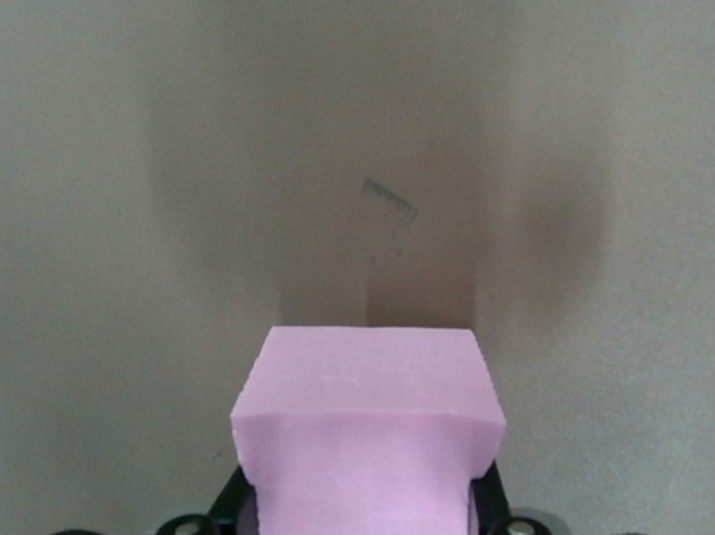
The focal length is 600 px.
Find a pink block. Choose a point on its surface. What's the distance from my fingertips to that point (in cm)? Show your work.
Where the fingertips would meet: at (369, 501), depth ≈ 16.4 cm
Pink block: at (365, 429), depth ≈ 13.3 cm
Forward = object depth − fingertip depth = 13.3 − 16.4 = -3.1 cm
Right of the fingertips ≈ 0.1 cm
Down from the fingertips ≈ -2.8 cm
Distance = √(forward² + right² + down²) = √((-3.1)² + 0.1² + (-2.8)²) = 4.2 cm
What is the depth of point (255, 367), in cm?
15.4
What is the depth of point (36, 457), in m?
0.245
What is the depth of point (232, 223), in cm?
20.3
